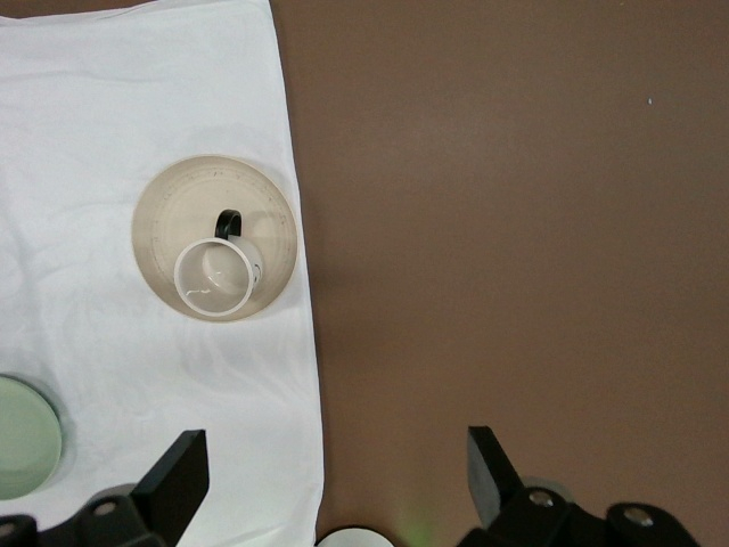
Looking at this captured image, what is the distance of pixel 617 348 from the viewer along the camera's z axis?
0.631 metres

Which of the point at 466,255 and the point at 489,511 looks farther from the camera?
the point at 466,255

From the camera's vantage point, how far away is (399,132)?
1.920ft

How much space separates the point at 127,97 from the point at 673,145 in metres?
0.730

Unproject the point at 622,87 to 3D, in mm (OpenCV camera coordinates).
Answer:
(333, -245, 569)

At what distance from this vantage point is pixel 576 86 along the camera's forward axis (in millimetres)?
570

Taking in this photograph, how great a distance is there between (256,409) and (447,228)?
1.260 feet

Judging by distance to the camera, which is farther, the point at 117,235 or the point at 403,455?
the point at 403,455

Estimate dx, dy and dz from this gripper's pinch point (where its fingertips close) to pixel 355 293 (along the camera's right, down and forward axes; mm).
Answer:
(-5, -34, 461)

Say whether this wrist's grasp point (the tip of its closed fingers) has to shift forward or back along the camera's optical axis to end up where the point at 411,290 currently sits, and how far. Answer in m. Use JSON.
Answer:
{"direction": "forward", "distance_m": 0.459}

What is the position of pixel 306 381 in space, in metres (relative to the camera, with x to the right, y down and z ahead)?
(-0.088, 0.155, 0.647)

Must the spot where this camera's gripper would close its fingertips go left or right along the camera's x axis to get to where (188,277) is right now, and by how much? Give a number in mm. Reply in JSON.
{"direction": "left", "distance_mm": 215}

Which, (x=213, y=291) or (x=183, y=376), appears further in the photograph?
(x=183, y=376)

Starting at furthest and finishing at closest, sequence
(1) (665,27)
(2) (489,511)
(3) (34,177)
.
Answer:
(3) (34,177) > (1) (665,27) > (2) (489,511)

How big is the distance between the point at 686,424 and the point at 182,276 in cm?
74.4

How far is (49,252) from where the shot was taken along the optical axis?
62.1cm

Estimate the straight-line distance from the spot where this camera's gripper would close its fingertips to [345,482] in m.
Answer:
0.577

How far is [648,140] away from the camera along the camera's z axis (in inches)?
22.85

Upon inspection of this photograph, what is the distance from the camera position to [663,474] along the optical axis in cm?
66.5

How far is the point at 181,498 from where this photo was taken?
128mm

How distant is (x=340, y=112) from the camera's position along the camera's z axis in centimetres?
58.2

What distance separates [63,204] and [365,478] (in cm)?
59.2

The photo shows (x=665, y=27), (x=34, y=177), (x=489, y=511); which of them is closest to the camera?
(x=489, y=511)

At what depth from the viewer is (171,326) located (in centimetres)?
63.6

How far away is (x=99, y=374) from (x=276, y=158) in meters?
0.415

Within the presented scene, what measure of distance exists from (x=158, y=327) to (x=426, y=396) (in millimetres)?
403

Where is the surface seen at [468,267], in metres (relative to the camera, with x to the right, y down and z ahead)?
(0.141, -0.011, 0.615)
